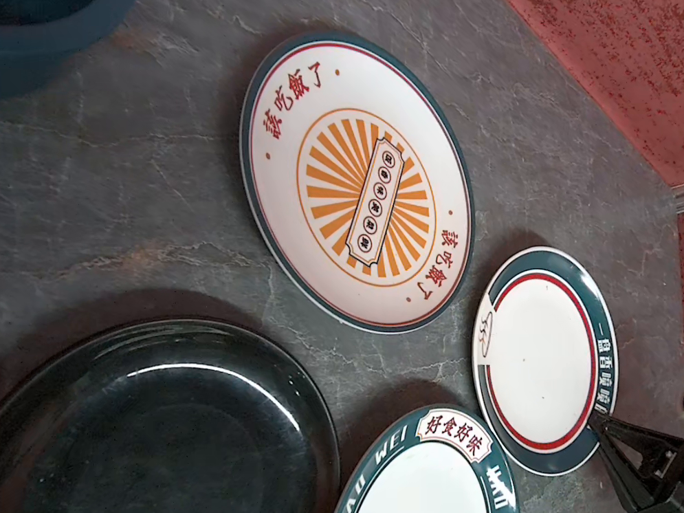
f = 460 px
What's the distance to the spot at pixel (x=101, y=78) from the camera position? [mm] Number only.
247
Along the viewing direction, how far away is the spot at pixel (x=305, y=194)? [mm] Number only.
287
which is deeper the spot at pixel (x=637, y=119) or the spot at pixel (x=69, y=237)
spot at pixel (x=637, y=119)
